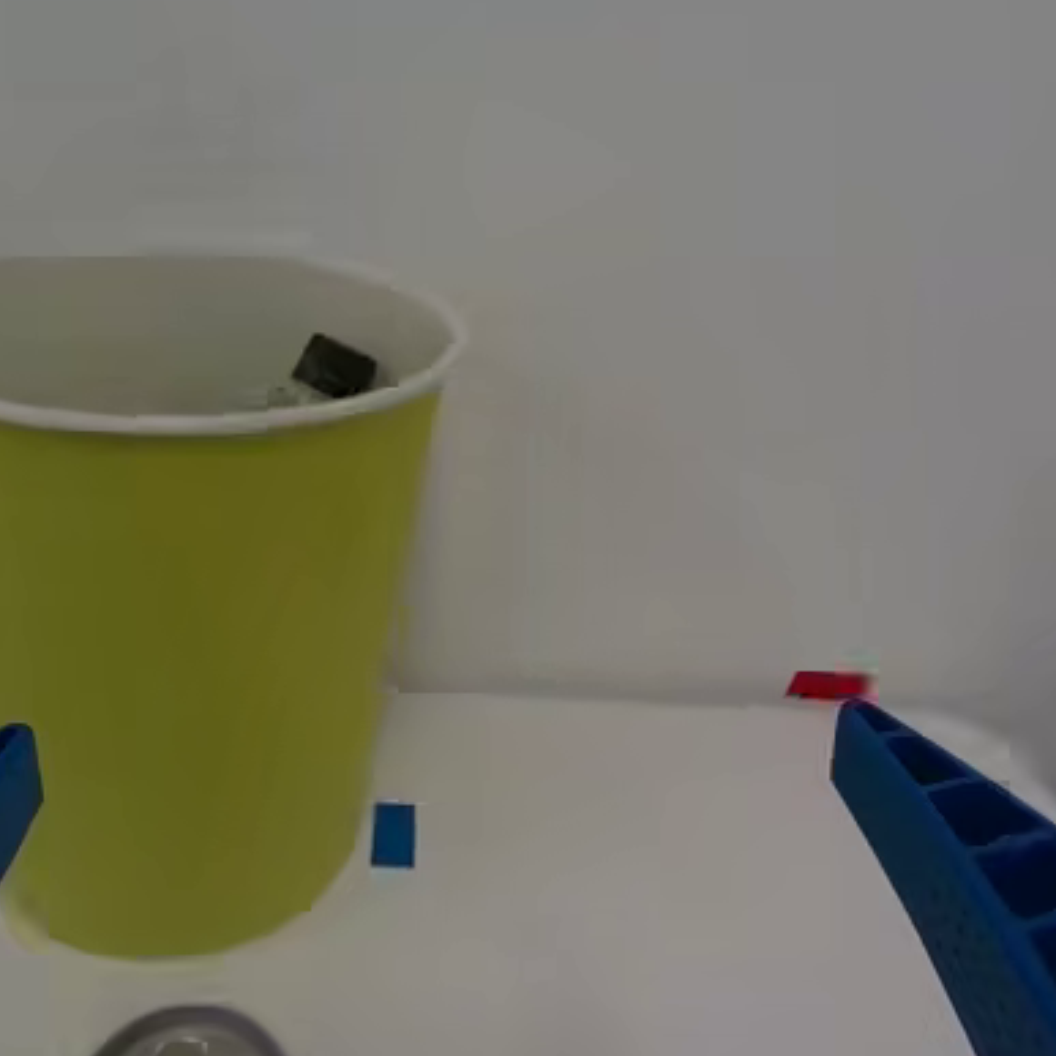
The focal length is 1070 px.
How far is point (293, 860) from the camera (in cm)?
40.6
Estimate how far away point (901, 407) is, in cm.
50.8
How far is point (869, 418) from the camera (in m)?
0.511
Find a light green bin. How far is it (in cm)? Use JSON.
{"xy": [170, 650], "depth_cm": 33.1}
